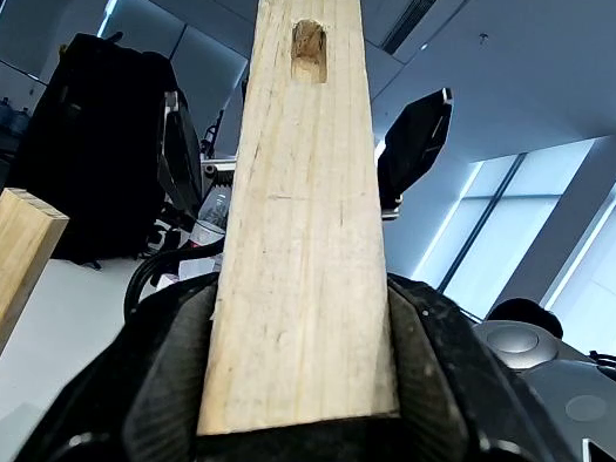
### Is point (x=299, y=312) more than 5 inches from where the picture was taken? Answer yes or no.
No

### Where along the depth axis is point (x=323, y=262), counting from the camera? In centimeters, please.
It's roughly 8.5 centimeters from the lens.

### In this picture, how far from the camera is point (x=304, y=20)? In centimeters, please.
Roughly 12.7 centimeters from the viewpoint.

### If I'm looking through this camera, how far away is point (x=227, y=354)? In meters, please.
Roughly 0.071 meters from the viewpoint.

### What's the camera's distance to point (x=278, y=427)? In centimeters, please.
Point (x=278, y=427) sits about 6.5 centimeters away.

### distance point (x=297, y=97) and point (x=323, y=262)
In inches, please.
About 2.2 inches, straight-line.

